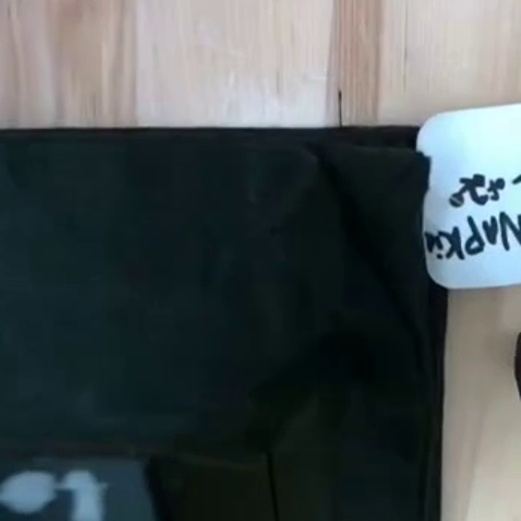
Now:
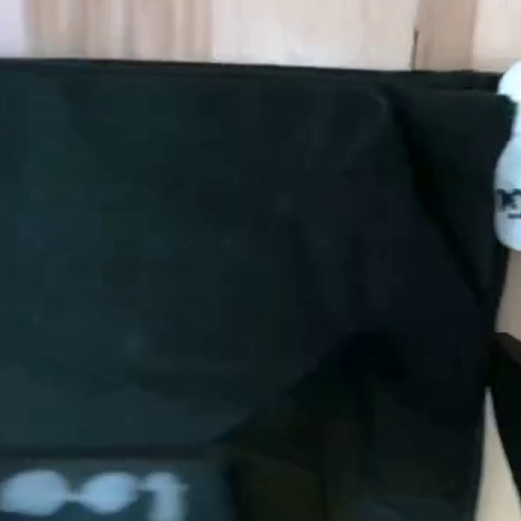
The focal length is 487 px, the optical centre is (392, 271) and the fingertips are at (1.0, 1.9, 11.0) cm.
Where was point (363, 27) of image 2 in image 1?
[282, 89]
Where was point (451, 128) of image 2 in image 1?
[371, 178]
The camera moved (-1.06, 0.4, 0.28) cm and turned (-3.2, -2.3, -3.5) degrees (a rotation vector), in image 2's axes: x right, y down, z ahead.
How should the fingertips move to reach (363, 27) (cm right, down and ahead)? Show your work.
In image 1: (282, 89)
Lens distortion: small
With the camera's turn undone = (282, 89) rotated by (3.2, 2.3, 3.5) degrees = (312, 53)
Parallax in x = 312 - 363 = -51 px
Pixels from centre = 312 - 392 = -80 px
Depth = (focal length · move right - pixels from centre · move ahead) / parallax = (487 · (-1.06) - (-80) · 0.28) / (-51) = (-516.22 - (-22.4)) / (-51) = -493.82 / (-51) = 9.7 cm
Right of the camera = (x - centre x) · depth / focal length = (363 - 392) · 9.7 / 487 = -0.6 cm
Down from the camera = (y - centre y) · depth / focal length = (27 - 271) · 9.7 / 487 = -4.9 cm
Offset = (right, down, depth) - fingertips = (-0.6, -4.9, 9.7) - (1.0, 1.9, 11.0) = (-1.6, -6.8, -1.3) cm
Between the fingers? no
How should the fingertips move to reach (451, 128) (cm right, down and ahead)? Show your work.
In image 1: (371, 178)
Lens distortion: small
With the camera's turn undone = (371, 178) rotated by (3.2, 2.3, 3.5) degrees = (397, 149)
Parallax in x = 397 - 451 = -54 px
Pixels from centre = 397 - 392 = 5 px
Depth = (focal length · move right - pixels from centre · move ahead) / parallax = (487 · (-1.06) - 5 · 0.28) / (-54) = (-516.22 - 1.4) / (-54) = -517.62 / (-54) = 9.6 cm
Right of the camera = (x - centre x) · depth / focal length = (451 - 392) · 9.6 / 487 = 1.2 cm
Down from the camera = (y - centre y) · depth / focal length = (128 - 271) · 9.6 / 487 = -2.8 cm
Offset = (right, down, depth) - fingertips = (1.2, -2.8, 9.6) - (1.0, 1.9, 11.0) = (0.2, -4.7, -1.4) cm
Between the fingers? no
